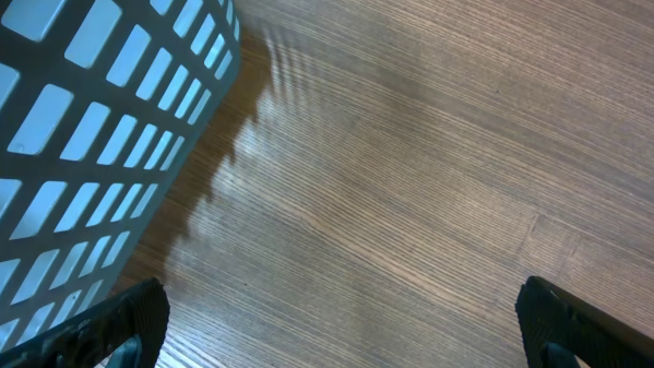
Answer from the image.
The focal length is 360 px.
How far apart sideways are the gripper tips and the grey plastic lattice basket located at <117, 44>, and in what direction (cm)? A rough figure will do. Left by 9 cm.
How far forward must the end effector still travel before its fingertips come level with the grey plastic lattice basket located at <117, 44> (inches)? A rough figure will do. About 3 in.
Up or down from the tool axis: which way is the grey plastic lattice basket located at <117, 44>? Up.
